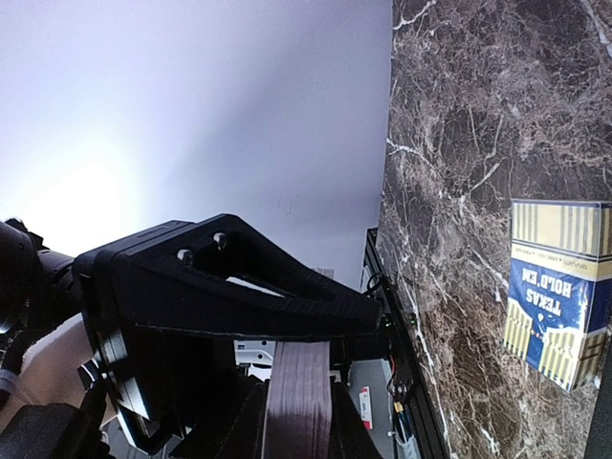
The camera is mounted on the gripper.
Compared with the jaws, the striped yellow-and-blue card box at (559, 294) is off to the right.
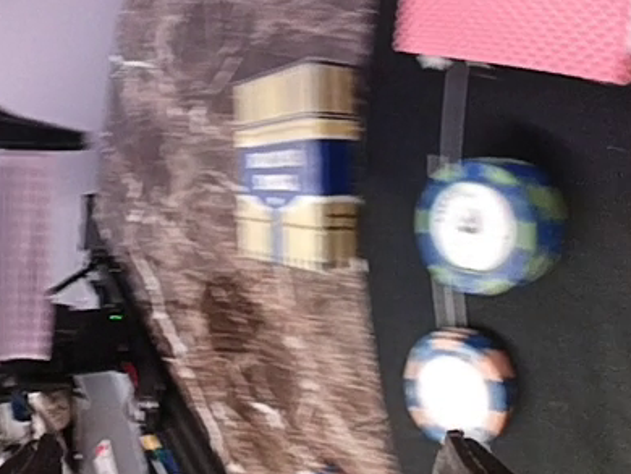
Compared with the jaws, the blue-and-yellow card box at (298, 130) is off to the right.
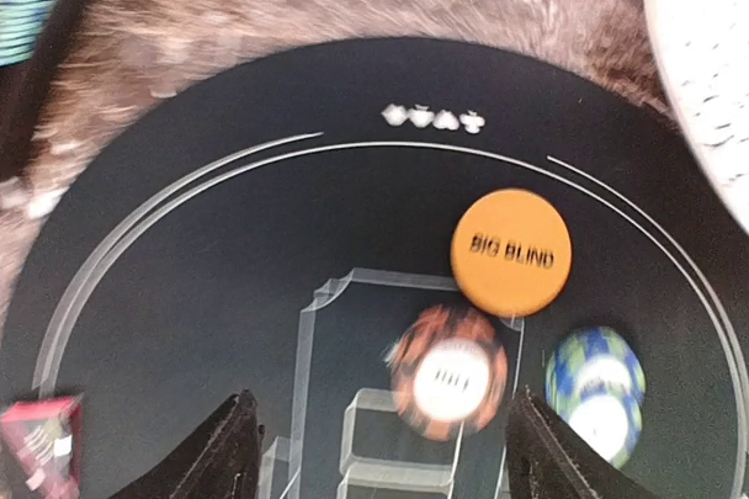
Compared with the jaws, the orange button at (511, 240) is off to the right.
